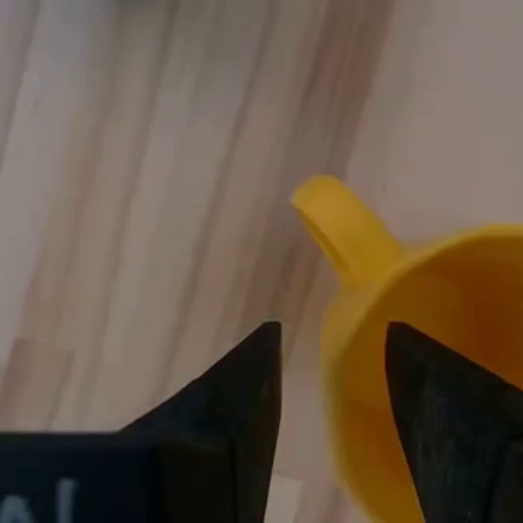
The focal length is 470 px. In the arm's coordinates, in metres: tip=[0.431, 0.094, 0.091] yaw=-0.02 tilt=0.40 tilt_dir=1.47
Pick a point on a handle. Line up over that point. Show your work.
Handle: pixel (362, 249)
Going straight down, the gripper lands at: (316, 322)
Gap right in the image ≈ 0.008 m
Gap up in the image ≈ 0.025 m
Image right, in the arm's axes = (cos(yaw), sin(yaw)) = (cos(-0.02), sin(-0.02)) = (1.000, -0.020)
Image up, in the arm's axes = (-sin(yaw), cos(yaw)) = (0.020, 1.000)
Move = gap right × image right + gap up × image up = 0.008 × (1.000, -0.020) + 0.025 × (0.020, 1.000) = (0.009, 0.025) m
New position = tip + move = (0.431, 0.094) + (0.009, 0.025) = (0.440, 0.119) m
Distance to move = √(0.009² + 0.025²) = 0.027 m
Lined up already (within 0.02 m)? 0.027 ≥ 0.02, so no
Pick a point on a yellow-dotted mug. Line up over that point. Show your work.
Yellow-dotted mug: pixel (510, 291)
Going straight down, the gripper lands at: (316, 322)
Gap right in the image ≈ 0.065 m
Gap up in the image ≈ 0.013 m
Image right, in the arm's axes = (cos(yaw), sin(yaw)) = (cos(-0.02), sin(-0.02)) = (1.000, -0.020)
Image up, in the arm's axes = (-sin(yaw), cos(yaw)) = (0.020, 1.000)
Move = gap right × image right + gap up × image up = 0.065 × (1.000, -0.020) + 0.013 × (0.020, 1.000) = (0.065, 0.012) m
New position = tip + move = (0.431, 0.094) + (0.065, 0.012) = (0.496, 0.106) m
Distance to move = √(0.065² + 0.012²) = 0.066 m
Lined up already (within 0.02 m)? 0.066 ≥ 0.02, so no
